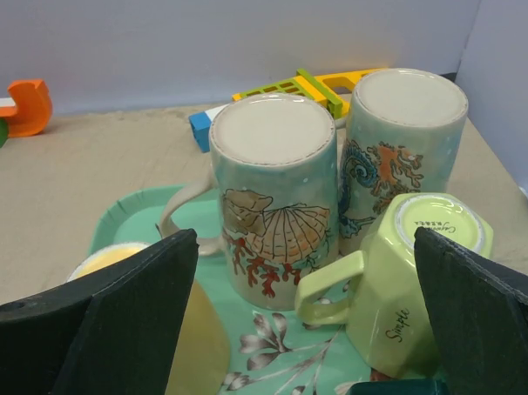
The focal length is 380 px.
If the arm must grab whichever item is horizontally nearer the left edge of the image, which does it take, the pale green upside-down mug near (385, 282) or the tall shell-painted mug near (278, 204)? The tall shell-painted mug
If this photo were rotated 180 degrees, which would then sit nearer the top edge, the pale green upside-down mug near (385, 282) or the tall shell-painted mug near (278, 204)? The pale green upside-down mug
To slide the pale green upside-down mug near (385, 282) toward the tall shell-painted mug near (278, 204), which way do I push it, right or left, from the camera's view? Left
